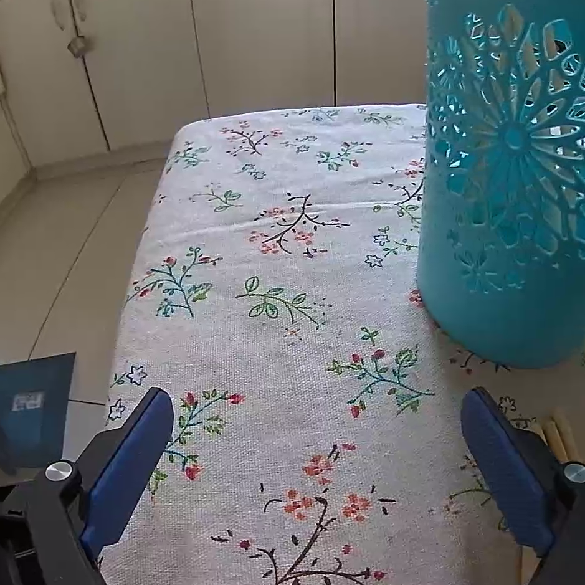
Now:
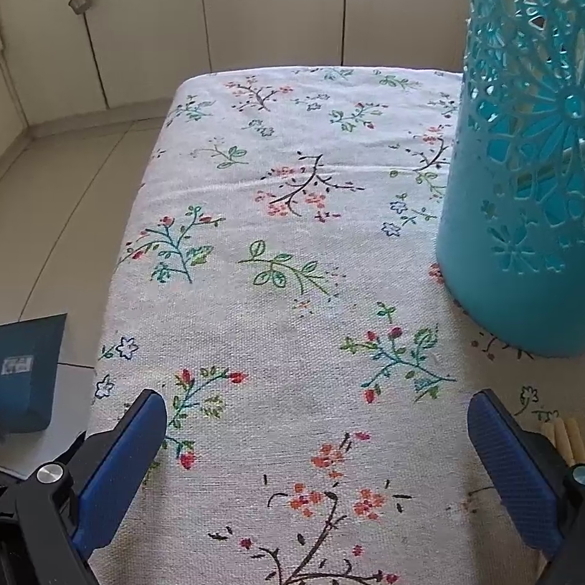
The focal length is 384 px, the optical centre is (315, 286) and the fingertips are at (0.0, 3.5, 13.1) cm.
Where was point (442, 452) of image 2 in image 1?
[423, 460]
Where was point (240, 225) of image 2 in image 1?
[236, 263]
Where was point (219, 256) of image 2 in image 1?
[218, 292]
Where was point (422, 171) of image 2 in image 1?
[403, 204]
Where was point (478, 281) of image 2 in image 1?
[452, 303]
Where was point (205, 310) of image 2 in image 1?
[205, 340]
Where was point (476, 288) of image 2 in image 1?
[451, 309]
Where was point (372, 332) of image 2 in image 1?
[357, 355]
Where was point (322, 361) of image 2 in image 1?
[311, 381]
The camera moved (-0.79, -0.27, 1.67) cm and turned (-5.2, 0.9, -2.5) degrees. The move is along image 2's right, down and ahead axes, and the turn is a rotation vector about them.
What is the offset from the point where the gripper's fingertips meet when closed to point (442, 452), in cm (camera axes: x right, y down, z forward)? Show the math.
Same point in image 1: (423, 460)
Lens distortion: too large to triangulate
Depth ≈ 11.6 cm
Right of the camera ≈ 4.3 cm
Down from the camera ≈ 5.6 cm
Offset = (right, down, depth) - fingertips = (4.3, 5.6, 11.6) - (0.0, 3.5, 13.1) = (4.3, 2.1, -1.5) cm
Between the fingers? maybe
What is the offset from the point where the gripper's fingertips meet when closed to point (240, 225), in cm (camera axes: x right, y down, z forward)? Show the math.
Same point in image 1: (236, 263)
Lens distortion: small
With the camera's turn undone = (236, 263) rotated by (5.2, -0.9, 2.5) degrees = (231, 224)
Parallax in x = 231 - 240 = -9 px, too small to triangulate
Depth ≈ 17.7 cm
Right of the camera ≈ -3.6 cm
Down from the camera ≈ -2.9 cm
Offset = (right, down, depth) - fingertips = (-3.6, -2.9, 17.7) - (0.0, 3.5, 13.1) = (-3.6, -6.4, 4.6) cm
Between the fingers? no
